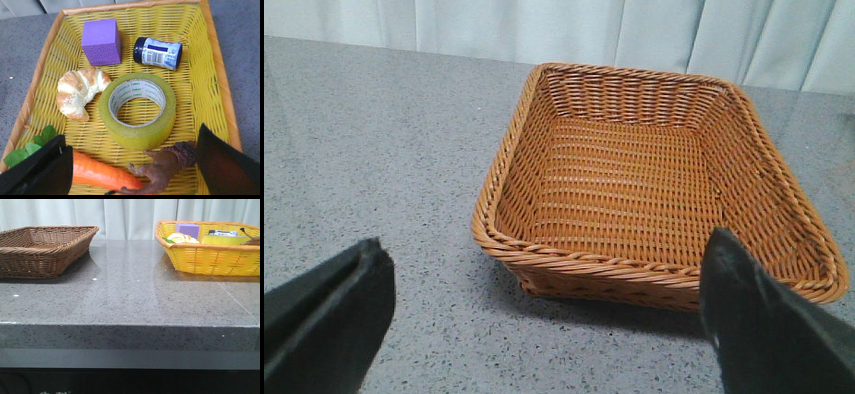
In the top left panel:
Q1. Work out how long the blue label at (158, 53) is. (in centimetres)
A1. Approx. 5.8 centimetres

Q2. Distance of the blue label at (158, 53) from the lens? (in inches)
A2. Approx. 13.1 inches

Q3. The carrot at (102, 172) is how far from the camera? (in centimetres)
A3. Approx. 26.2 centimetres

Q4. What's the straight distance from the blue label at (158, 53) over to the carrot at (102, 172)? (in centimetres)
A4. Approx. 20.2 centimetres

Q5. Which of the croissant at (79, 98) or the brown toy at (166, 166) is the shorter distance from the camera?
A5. The brown toy

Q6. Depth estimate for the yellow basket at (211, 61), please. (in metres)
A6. Approx. 0.293 metres

